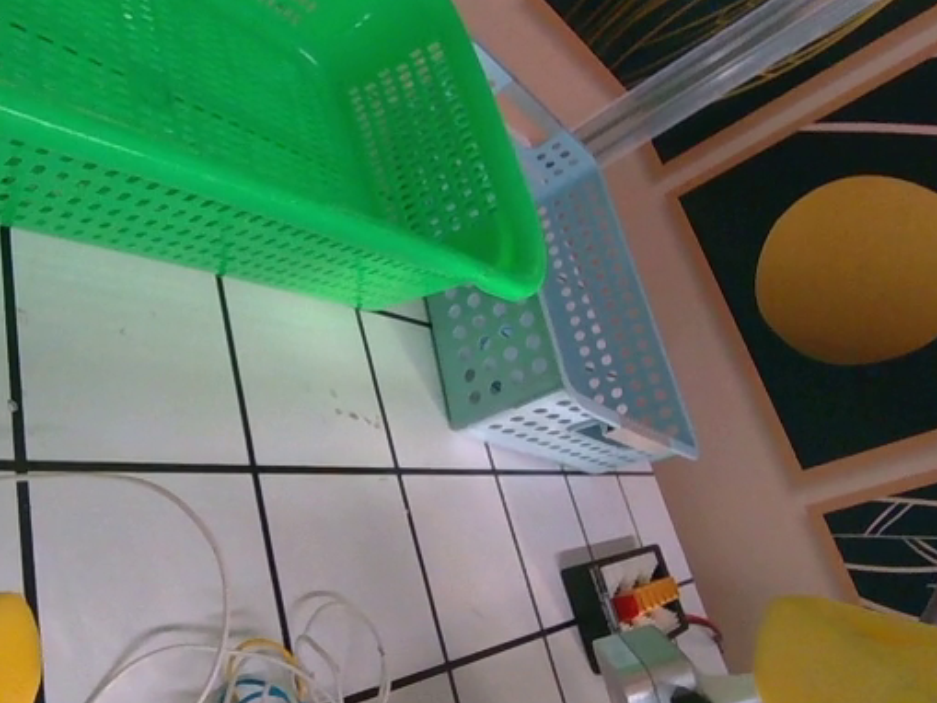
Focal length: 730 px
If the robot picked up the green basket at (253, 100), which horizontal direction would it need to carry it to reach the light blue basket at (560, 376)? right
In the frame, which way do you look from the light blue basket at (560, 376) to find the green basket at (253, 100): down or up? up
